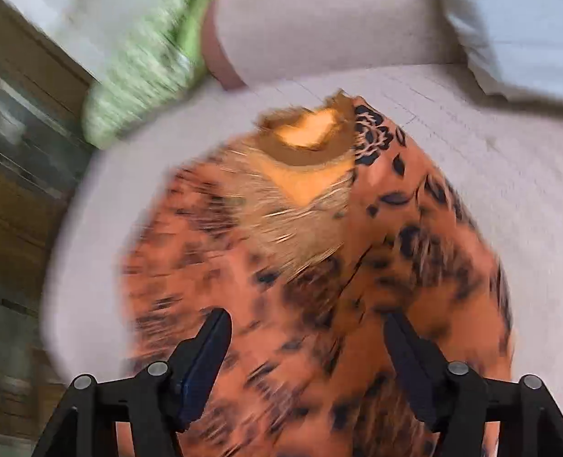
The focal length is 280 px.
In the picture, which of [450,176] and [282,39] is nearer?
[450,176]

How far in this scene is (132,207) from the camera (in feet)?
1.609

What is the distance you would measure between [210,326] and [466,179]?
255 millimetres

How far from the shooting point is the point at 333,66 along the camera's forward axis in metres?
0.391

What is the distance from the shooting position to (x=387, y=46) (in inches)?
12.74

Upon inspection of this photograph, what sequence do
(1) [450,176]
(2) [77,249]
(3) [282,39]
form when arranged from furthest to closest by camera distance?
1. (2) [77,249]
2. (3) [282,39]
3. (1) [450,176]

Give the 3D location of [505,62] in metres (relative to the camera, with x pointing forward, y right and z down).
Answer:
(0.162, 0.209, -0.163)

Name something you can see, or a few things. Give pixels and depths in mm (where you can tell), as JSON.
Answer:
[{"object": "neckline", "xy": [305, 142], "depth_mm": 314}, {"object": "green cushion", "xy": [150, 60], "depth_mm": 464}, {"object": "garment", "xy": [392, 273]}]

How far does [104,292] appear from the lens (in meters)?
0.436

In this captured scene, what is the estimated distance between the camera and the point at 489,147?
220 millimetres

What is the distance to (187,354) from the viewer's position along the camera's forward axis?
0.082m

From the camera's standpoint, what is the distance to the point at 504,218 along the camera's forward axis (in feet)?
0.619

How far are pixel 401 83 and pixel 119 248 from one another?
21.34 inches

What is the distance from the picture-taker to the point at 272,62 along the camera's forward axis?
430 millimetres

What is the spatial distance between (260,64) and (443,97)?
0.321m

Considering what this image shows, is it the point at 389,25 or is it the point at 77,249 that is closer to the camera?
the point at 389,25

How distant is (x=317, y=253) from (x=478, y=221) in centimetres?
15.4

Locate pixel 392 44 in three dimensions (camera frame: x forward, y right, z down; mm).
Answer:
(318, 156, -273)
